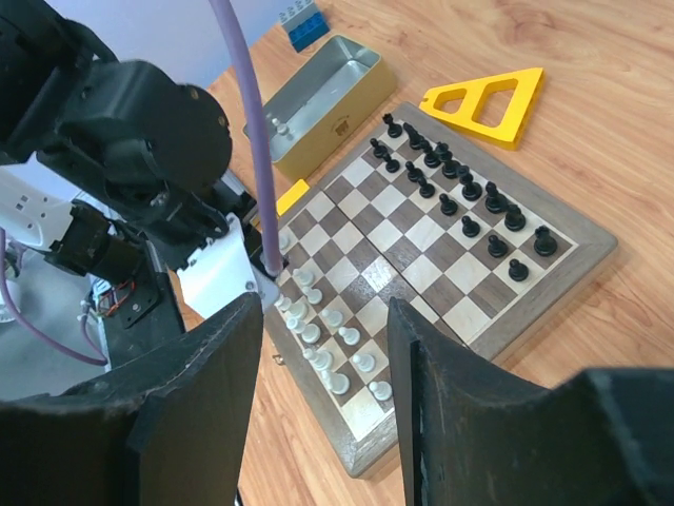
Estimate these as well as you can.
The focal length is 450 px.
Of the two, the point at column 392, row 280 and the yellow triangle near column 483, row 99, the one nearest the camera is the point at column 392, row 280.
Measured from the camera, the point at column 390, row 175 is 19.2in away.
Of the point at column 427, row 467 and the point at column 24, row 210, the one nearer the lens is the point at column 427, row 467.
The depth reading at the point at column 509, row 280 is 14.8in.
